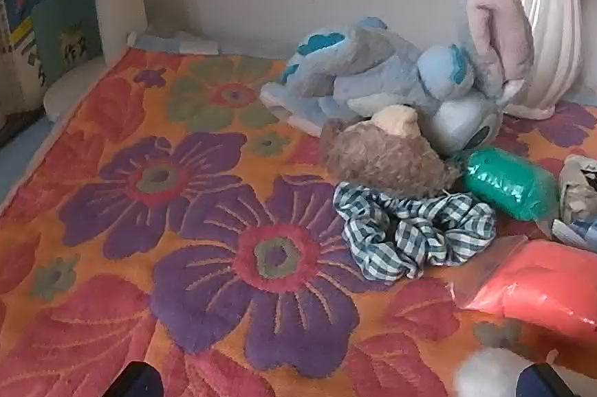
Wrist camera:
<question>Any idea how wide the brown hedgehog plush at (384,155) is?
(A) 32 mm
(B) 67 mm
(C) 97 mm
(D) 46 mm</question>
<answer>D</answer>
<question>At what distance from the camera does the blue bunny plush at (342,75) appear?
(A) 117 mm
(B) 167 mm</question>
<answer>B</answer>
